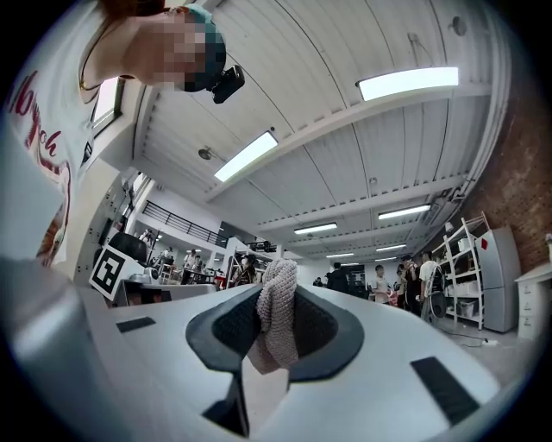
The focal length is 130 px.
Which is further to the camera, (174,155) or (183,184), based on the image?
(183,184)

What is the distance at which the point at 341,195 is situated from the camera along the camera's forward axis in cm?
266.3

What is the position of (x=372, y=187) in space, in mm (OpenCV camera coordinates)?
(1935, -654, 2302)

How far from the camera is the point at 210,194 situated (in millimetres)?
2813

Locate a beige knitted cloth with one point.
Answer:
(278, 322)

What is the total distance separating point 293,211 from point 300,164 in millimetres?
1580

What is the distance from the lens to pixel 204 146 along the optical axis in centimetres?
188.5

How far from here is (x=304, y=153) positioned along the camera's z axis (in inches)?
74.56

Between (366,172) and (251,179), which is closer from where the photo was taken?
(366,172)

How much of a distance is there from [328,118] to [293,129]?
47.8 cm

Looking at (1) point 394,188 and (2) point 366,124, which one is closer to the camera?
(2) point 366,124

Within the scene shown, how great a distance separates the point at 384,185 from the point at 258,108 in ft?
8.668

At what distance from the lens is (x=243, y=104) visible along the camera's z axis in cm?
130.8

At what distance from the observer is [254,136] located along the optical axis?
67.69 inches

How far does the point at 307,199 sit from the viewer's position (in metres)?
2.955

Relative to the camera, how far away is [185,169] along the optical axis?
2.377m

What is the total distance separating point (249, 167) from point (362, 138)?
178.1cm

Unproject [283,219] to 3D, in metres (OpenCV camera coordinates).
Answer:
(0.153, 0.007, 3.887)
